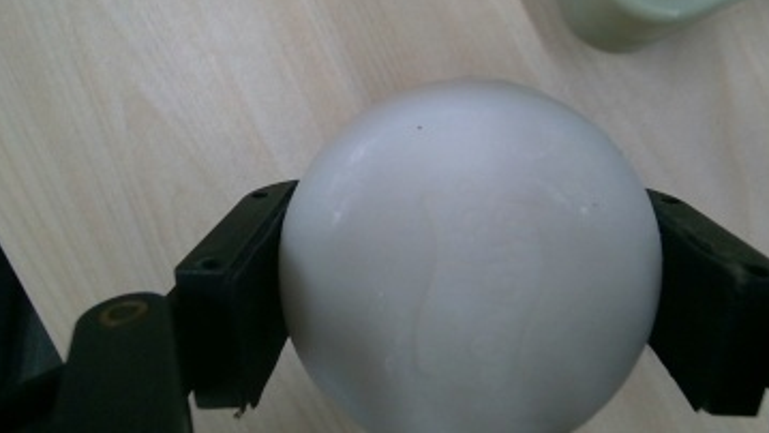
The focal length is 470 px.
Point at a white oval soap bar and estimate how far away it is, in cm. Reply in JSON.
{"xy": [470, 260], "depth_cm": 6.5}
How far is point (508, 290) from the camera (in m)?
0.065
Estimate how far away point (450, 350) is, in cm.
6.7
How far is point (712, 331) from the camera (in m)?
0.068
